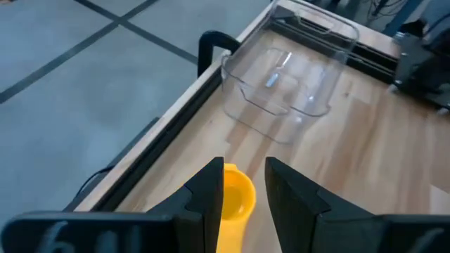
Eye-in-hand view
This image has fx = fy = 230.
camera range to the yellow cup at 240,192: 31.9cm
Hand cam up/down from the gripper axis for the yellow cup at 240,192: Down
